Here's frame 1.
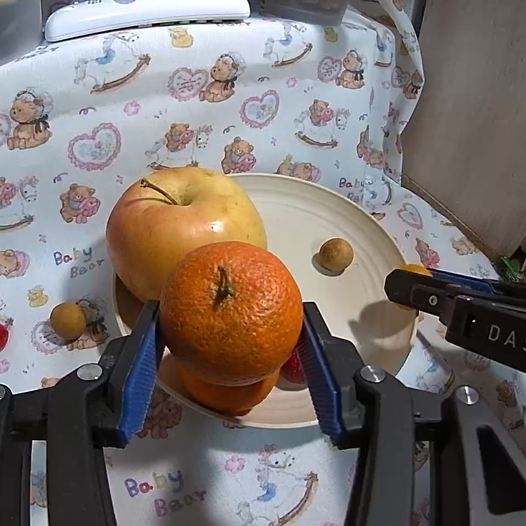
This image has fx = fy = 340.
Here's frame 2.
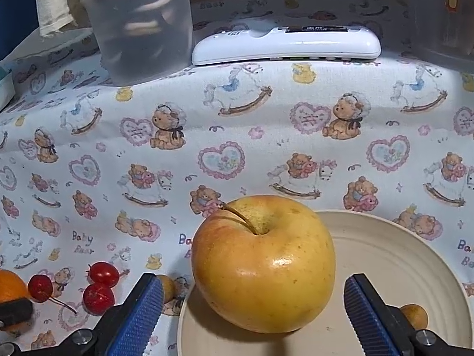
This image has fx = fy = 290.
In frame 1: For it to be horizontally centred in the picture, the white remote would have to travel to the right.
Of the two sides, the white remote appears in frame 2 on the right.
